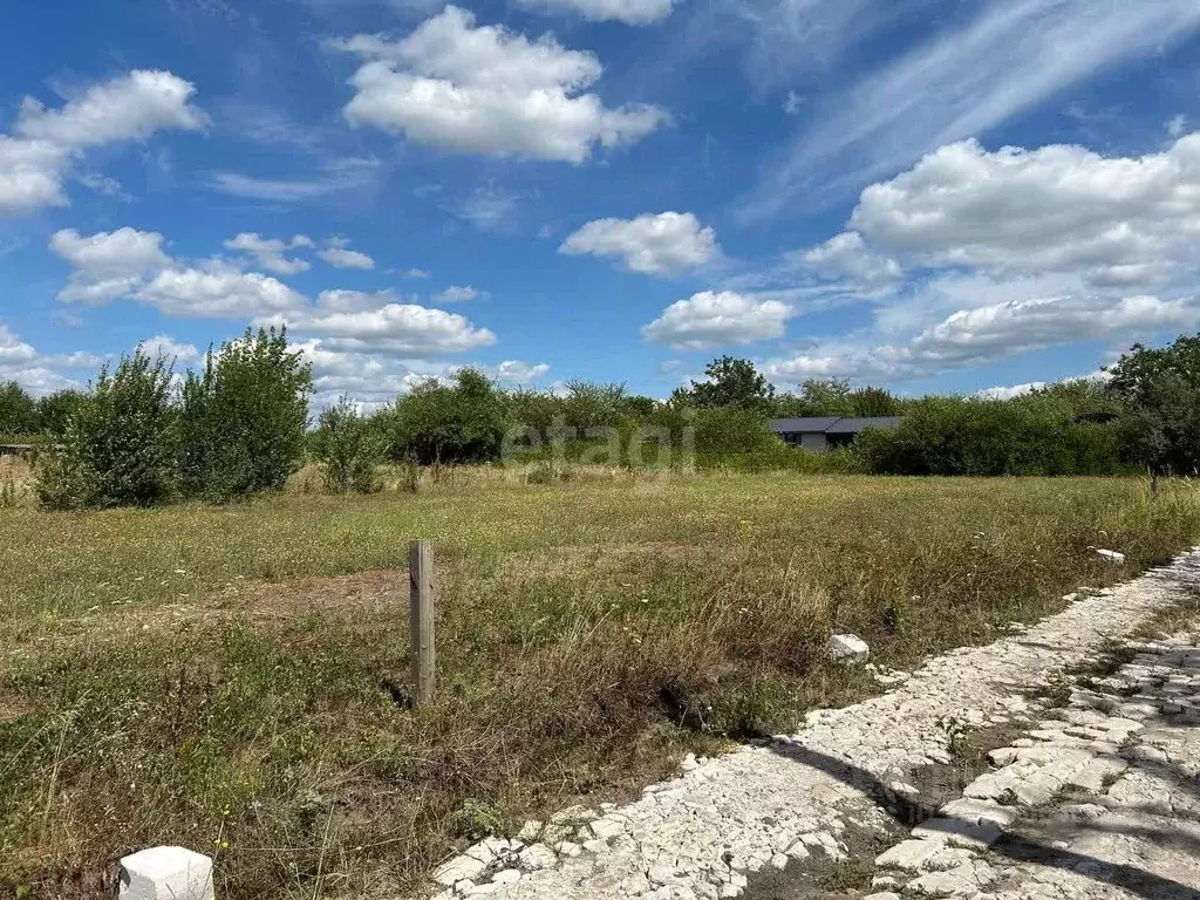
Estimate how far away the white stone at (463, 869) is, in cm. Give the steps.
Edge pixels: (434, 880), (483, 862)
Physical size: about 20.3 cm
Size in the image = sqrt((483 - 434)^2 + (880 - 862)^2) = 52 px
Focal length: about 780 px
Depth = focal length * physical size / size in the image = 780 * 20.3 / 52 = 304.5 cm
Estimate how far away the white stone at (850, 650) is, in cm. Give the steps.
Edge pixels: (826, 648), (869, 648)
Physical size: about 32.3 cm
Size in the image = 869 - 826 = 43 px
Depth = focal length * physical size / size in the image = 780 * 32.3 / 43 = 585.9 cm
